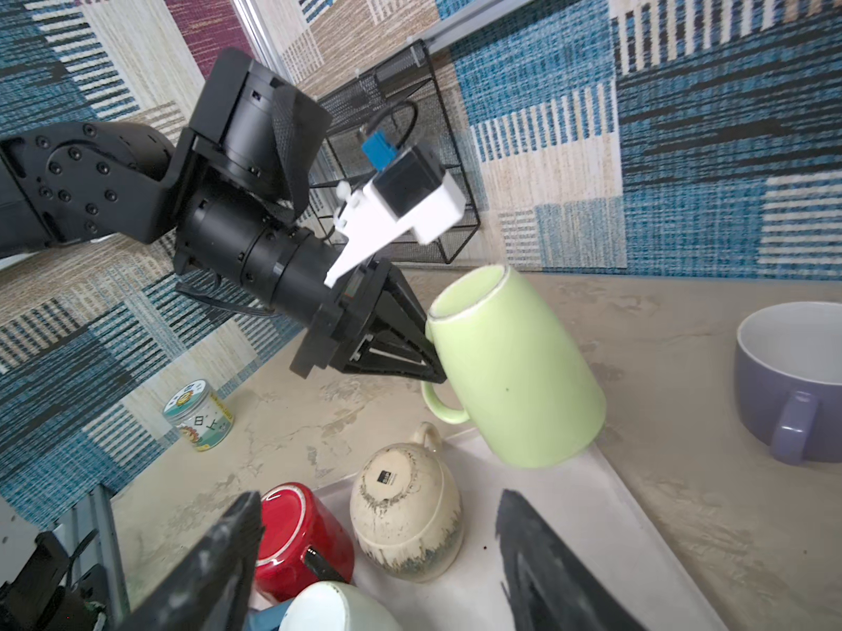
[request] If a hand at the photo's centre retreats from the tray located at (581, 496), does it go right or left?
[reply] left
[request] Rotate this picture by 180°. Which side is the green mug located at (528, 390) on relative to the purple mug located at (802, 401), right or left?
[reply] right
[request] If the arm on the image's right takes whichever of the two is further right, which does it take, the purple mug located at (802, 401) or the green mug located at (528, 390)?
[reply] the purple mug
